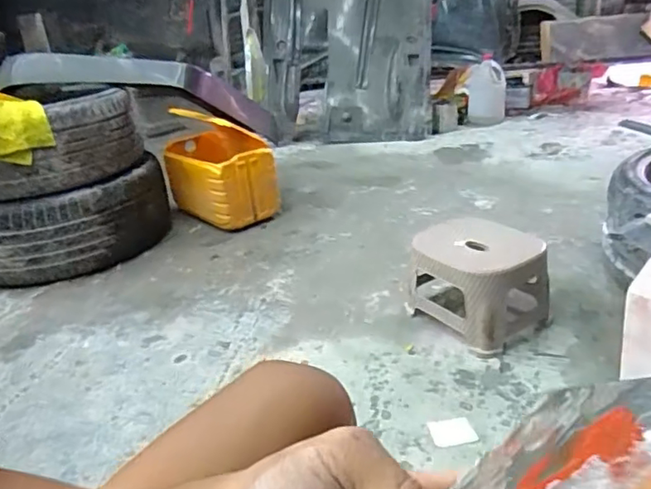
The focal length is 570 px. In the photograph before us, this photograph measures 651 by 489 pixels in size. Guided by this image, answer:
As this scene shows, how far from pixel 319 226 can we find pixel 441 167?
0.67 metres

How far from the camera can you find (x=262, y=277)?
1552mm

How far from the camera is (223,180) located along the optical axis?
69.33 inches

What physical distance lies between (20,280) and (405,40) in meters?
1.94

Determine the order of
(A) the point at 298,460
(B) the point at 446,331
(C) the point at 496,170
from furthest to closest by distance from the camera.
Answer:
1. (C) the point at 496,170
2. (B) the point at 446,331
3. (A) the point at 298,460

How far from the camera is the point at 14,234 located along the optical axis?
1.56 metres

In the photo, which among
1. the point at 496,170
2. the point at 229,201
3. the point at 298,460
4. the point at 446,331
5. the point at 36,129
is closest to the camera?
the point at 298,460

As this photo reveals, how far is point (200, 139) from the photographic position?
2.06 meters

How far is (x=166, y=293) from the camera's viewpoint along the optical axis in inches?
59.64

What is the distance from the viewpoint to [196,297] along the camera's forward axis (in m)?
1.47

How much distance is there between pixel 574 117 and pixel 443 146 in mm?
662

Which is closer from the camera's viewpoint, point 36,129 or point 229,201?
point 36,129

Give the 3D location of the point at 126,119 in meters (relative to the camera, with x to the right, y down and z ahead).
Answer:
(-0.597, -0.374, 1.700)

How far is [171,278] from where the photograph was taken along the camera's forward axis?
1601mm

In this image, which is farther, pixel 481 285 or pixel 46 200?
pixel 46 200

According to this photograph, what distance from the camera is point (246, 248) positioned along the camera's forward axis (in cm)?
172.5

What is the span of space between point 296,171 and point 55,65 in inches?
37.56

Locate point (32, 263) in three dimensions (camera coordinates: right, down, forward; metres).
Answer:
(-0.828, 0.055, 1.604)

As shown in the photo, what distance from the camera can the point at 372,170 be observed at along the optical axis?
2.32m

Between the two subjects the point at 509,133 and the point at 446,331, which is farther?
the point at 509,133

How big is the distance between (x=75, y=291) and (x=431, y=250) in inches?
39.31

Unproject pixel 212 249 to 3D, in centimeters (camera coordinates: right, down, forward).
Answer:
(-35.0, 1.4, 175.3)

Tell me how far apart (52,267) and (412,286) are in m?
1.02
